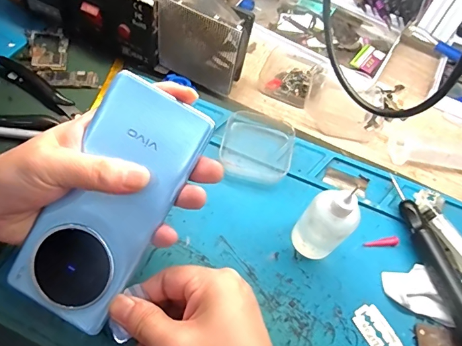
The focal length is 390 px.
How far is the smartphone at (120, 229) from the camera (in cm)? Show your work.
Edges: (170, 94), (48, 310)
Physical size across the line of sight ≈ 16.4 cm
Size in the image = √((170 − 48)² + (310 − 94)²) = 248 px
Depth = focal length × physical size / size in the image = 390 × 16.4 / 248 = 25.8 cm
